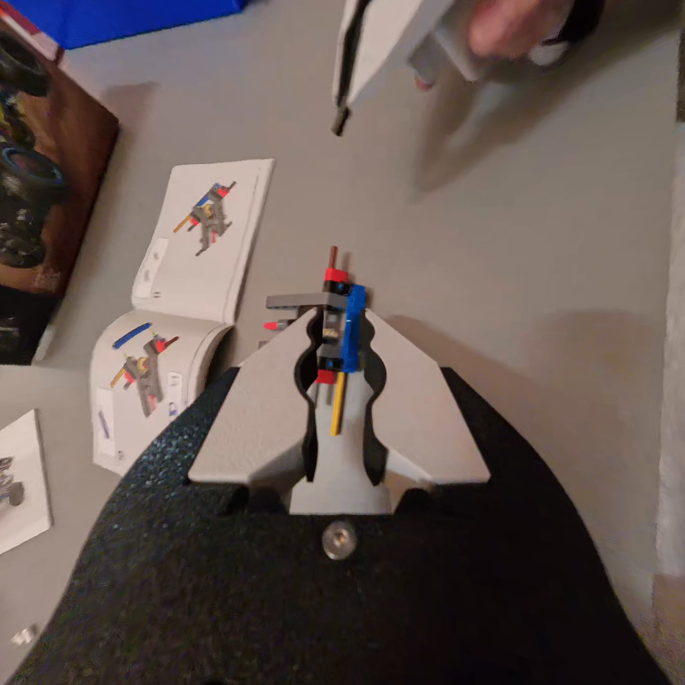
Query: what depth is the open booklet at <185, 297> at
Give it in m. Just the number.
Result: 0.230
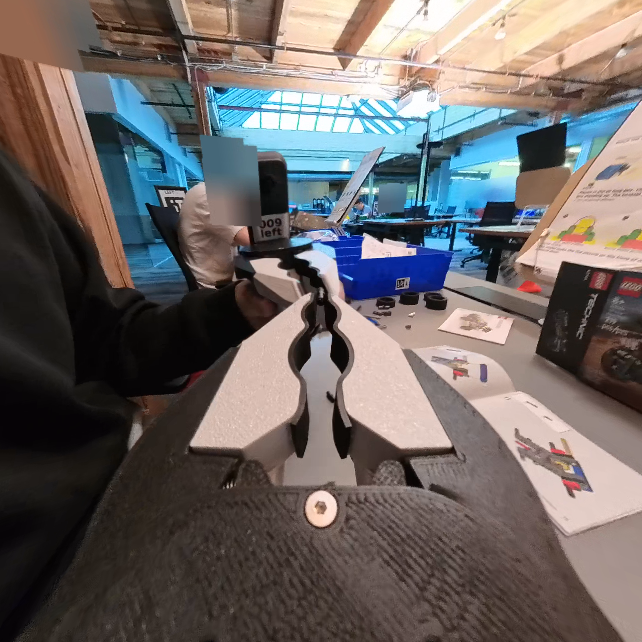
Query: what depth is the open instruction booklet at <555, 462> at
Give it in m. Just the number.
Result: 0.234
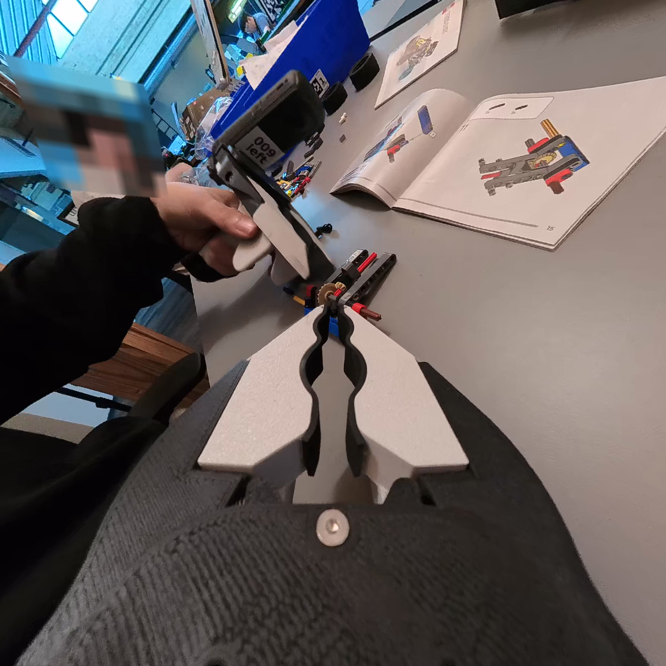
Query: what depth is the spot at <17, 395> at
Give it in m. Just the number.
Result: 0.300
